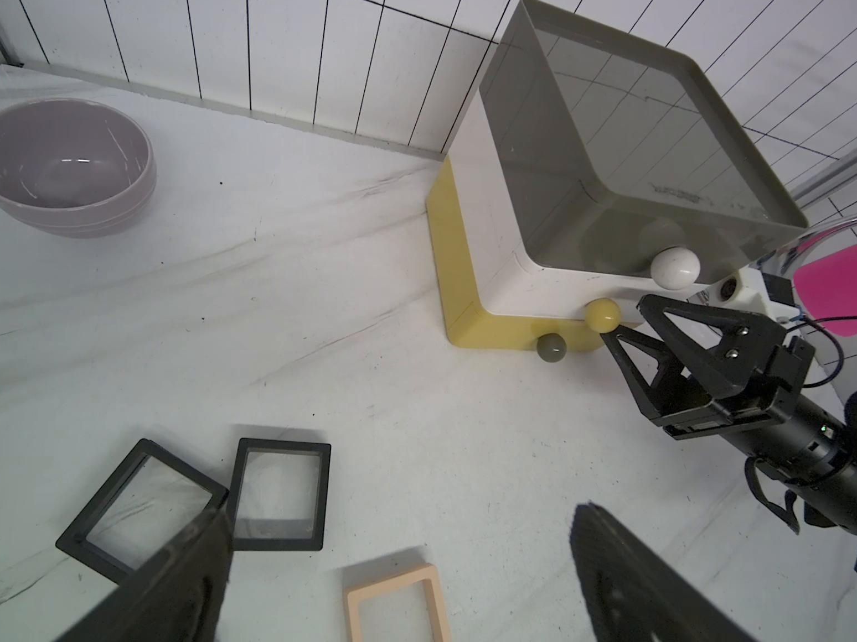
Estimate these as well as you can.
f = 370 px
Is the gap between the fingertips and the grey knob at <551, 348> smaller than 23 cm? (yes/no)
Answer:
no
You're trying to reach the yellow knob at <603, 311>. Move left or right?
Answer:
right
The yellow knob at <603, 311>: still ahead of the fingertips after they advance 50 cm in the direction they face? (yes/no)
Answer:
no
